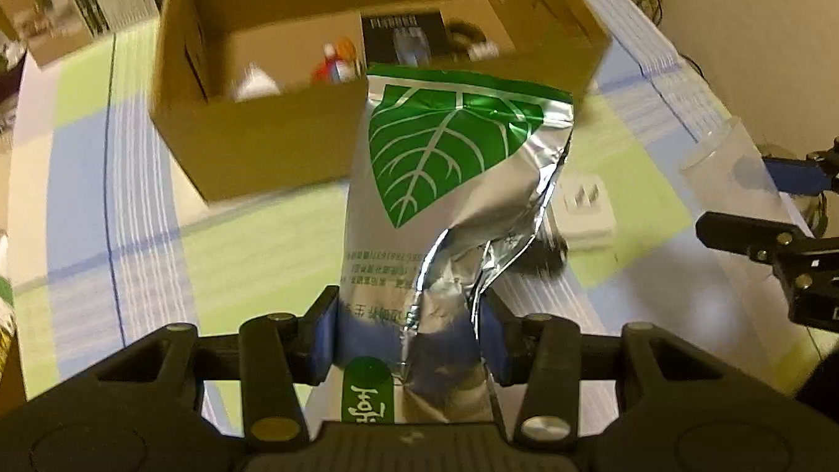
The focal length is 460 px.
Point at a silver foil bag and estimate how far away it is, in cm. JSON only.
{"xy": [456, 162], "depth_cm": 13.9}
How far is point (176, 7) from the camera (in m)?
0.323
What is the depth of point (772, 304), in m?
0.347
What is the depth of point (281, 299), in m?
0.339
